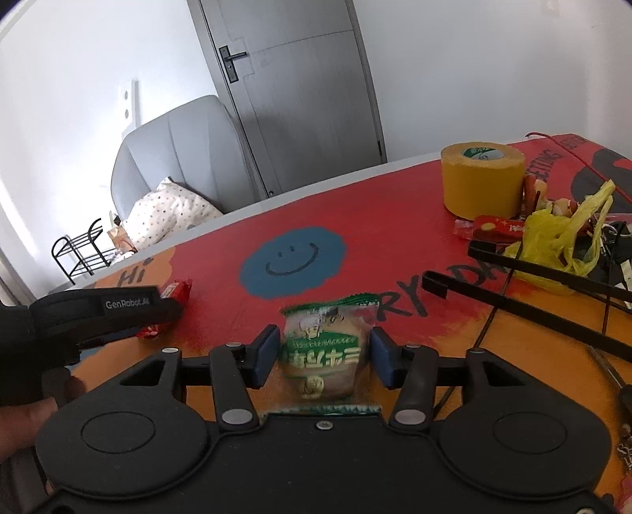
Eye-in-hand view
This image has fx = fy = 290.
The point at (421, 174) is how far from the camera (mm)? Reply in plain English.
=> The z-distance from the camera to the point at (421, 174) is 325mm.
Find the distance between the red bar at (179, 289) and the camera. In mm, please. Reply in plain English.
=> The red bar at (179, 289) appears at a camera distance of 235mm.
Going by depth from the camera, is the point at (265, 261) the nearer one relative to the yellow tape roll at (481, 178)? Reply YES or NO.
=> NO
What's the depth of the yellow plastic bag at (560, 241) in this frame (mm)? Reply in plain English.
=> The yellow plastic bag at (560, 241) is at a depth of 152mm.
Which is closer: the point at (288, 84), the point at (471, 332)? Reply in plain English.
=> Between the point at (288, 84) and the point at (471, 332), the one that comes first in depth is the point at (471, 332).
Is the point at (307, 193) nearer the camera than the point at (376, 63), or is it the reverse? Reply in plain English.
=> Checking the point at (307, 193) against the point at (376, 63), the one with less depth is the point at (307, 193).
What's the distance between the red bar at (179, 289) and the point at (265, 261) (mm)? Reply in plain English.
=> The Euclidean distance from the red bar at (179, 289) to the point at (265, 261) measures 83mm.
